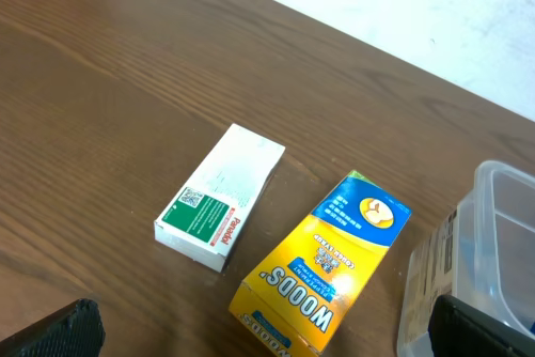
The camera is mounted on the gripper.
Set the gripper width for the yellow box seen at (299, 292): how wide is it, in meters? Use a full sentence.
To grasp the yellow box seen at (299, 292), the gripper must open about 0.053 meters.
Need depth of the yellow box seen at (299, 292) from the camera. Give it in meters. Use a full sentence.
From the viewpoint of this photo, the yellow box seen at (299, 292) is 0.198 meters away.
